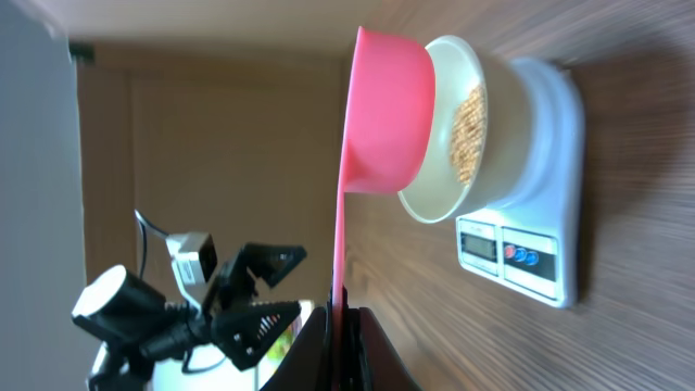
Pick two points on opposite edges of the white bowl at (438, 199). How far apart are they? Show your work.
Physical span ≈ 12.9 cm
Edge pixels: (455, 216), (485, 53)
Span in pixels = √((485 - 455)² + (216 - 53)²) = 166 px
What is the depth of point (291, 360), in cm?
6.4
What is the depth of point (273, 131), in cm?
104.8
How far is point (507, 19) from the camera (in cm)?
37.3
